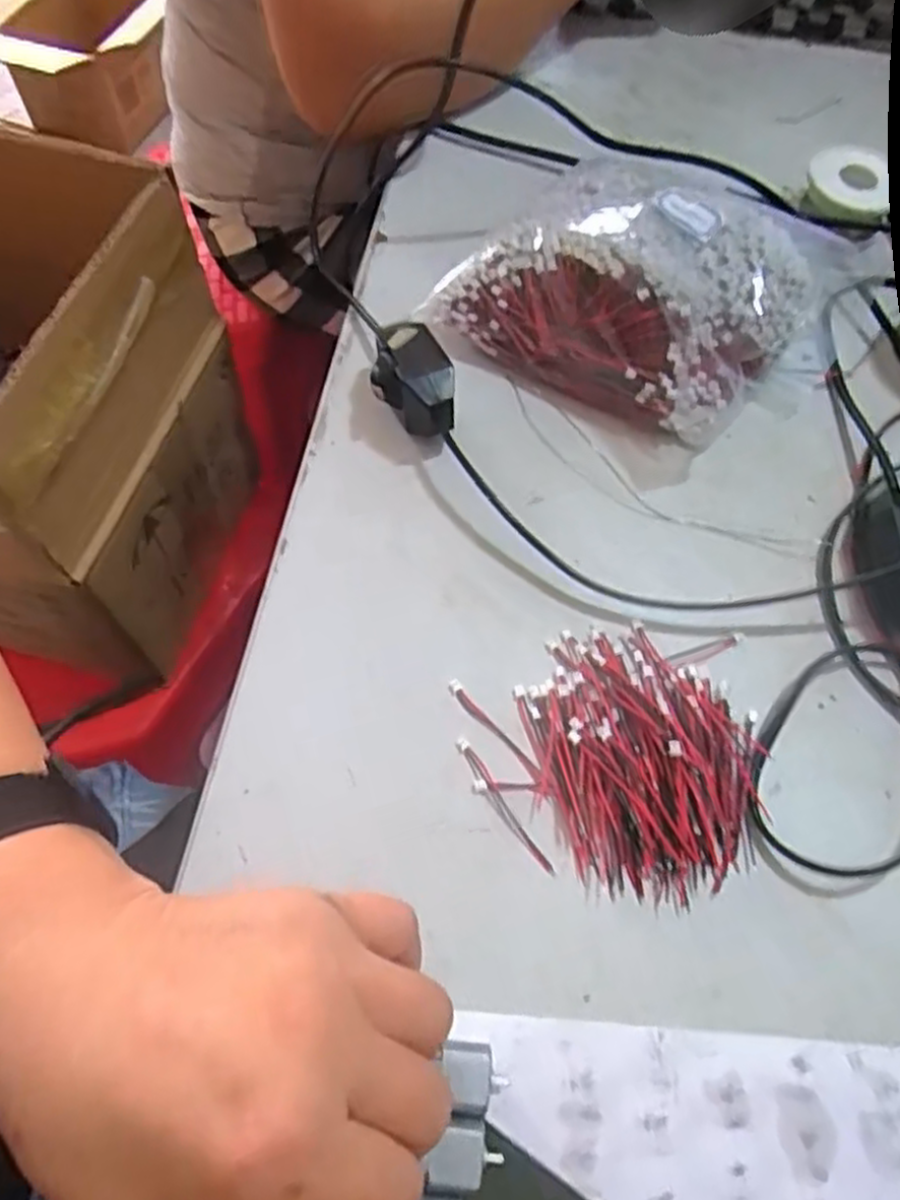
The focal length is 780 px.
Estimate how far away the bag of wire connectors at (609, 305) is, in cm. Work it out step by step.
Endpoints: (418, 313), (851, 245)
Real span ≈ 21.4 cm
Span in the image = sqrt((851 - 418)^2 + (313 - 245)^2) = 438 px
Distance = focal length * real span / span in the image = 780 * 21.4 / 438 = 38.1 cm
